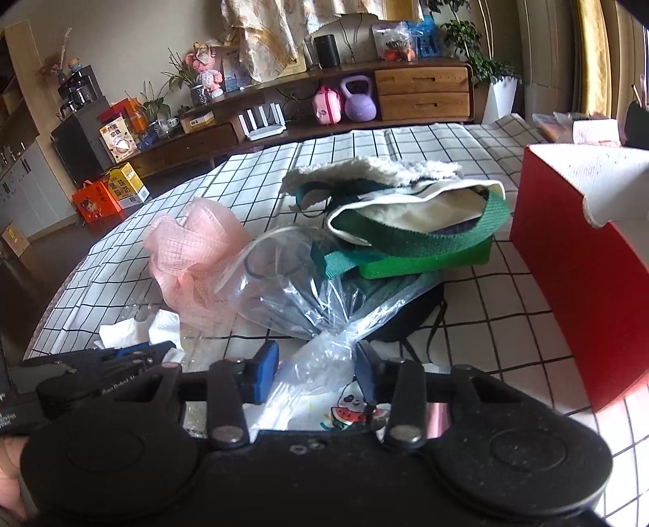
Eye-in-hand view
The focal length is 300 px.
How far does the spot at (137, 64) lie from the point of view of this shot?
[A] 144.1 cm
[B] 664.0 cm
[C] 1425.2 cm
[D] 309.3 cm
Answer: [A]
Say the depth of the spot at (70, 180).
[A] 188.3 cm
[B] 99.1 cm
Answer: [A]
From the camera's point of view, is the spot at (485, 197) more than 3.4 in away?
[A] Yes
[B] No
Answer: [A]
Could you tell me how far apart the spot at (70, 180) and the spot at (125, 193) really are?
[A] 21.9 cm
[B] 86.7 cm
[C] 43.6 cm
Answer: [B]
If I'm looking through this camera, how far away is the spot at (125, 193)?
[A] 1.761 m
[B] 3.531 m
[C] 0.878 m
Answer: [A]
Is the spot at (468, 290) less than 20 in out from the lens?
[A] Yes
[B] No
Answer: [A]
